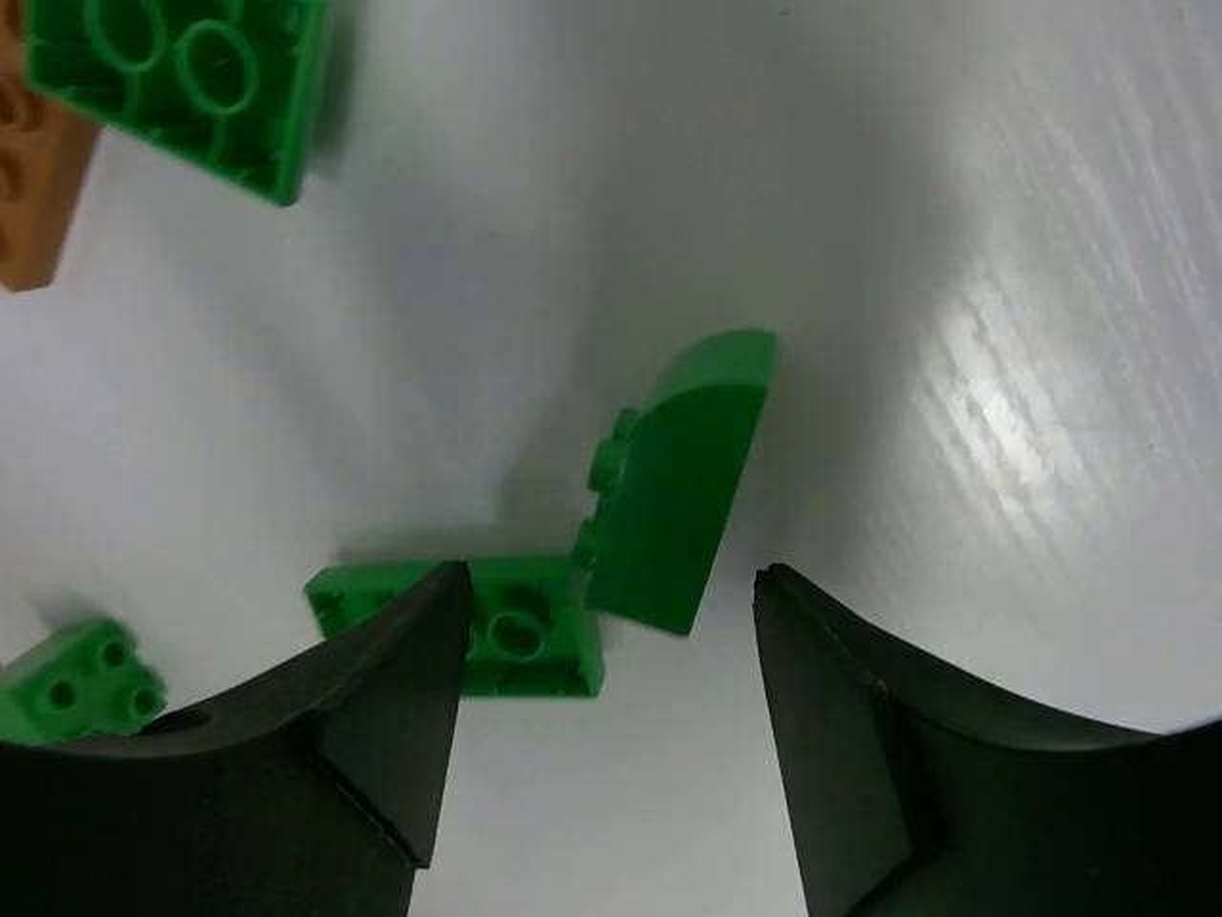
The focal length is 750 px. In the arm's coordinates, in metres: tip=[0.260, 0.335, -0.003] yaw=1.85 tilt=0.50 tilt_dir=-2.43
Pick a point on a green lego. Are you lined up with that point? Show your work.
Green lego: pixel (214, 81)
Where the gripper would land: (610, 577)
Offset right in the picture ≈ -0.062 m
Offset up in the picture ≈ 0.089 m
Picture right, in the arm's axes = (cos(yaw), sin(yaw)) = (cos(1.85), sin(1.85)) = (-0.276, 0.961)
Picture up, in the arm's axes = (-sin(yaw), cos(yaw)) = (-0.961, -0.276)
Move = offset right × picture right + offset up × picture up = -0.062 × (-0.276, 0.961) + 0.089 × (-0.961, -0.276) = (-0.068, -0.084) m
Target = tip + move = (0.260, 0.335) + (-0.068, -0.084) = (0.192, 0.251) m
Distance to move = √((-0.068)² + (-0.084)²) = 0.108 m
Lined up (within 0.02 m)? 0.108 ≥ 0.02, so no
